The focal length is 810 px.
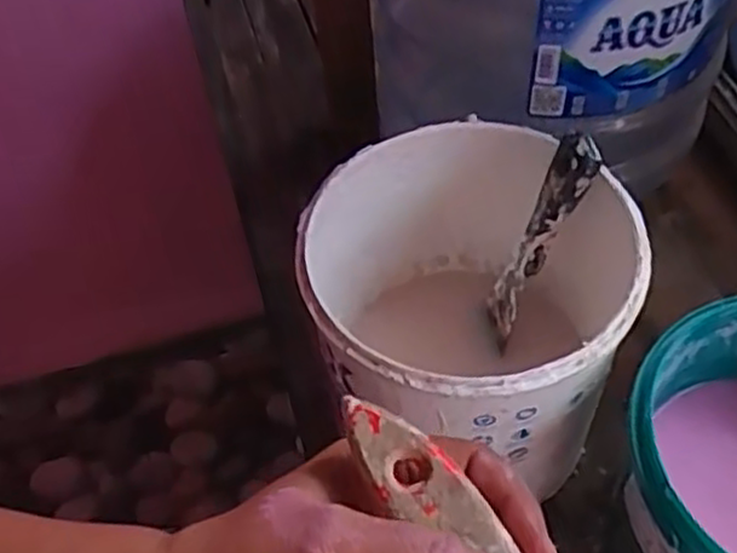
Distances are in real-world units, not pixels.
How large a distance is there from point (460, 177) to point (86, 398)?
42.49 inches

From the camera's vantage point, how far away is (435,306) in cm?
60.1

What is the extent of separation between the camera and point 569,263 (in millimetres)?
541

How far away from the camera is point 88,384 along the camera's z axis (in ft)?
4.552

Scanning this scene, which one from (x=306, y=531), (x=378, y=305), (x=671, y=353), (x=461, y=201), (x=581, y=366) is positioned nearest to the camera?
(x=306, y=531)

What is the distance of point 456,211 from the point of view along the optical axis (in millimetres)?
532

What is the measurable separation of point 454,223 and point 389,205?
57 mm

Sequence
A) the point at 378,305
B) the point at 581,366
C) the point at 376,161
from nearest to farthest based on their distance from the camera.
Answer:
the point at 581,366
the point at 376,161
the point at 378,305

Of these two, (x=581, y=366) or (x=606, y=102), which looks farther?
(x=606, y=102)

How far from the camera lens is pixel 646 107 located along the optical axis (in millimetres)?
546

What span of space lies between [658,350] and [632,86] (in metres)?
0.200

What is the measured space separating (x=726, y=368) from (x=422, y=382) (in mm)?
196

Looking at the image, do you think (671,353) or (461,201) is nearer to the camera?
(671,353)

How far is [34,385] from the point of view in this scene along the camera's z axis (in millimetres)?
1361

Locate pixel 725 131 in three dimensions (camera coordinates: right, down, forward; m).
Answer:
(0.280, -0.114, 0.637)

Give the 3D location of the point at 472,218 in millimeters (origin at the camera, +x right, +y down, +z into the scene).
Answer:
(69, -38, 541)

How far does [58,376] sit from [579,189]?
1.141 m

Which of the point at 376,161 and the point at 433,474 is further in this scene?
the point at 376,161

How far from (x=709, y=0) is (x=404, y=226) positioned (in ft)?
0.765

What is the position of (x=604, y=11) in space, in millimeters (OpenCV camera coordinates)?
(138, -155, 478)

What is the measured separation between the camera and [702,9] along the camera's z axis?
1.644 feet

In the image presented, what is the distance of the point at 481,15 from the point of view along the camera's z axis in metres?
0.610

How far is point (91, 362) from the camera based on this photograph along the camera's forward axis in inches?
53.79
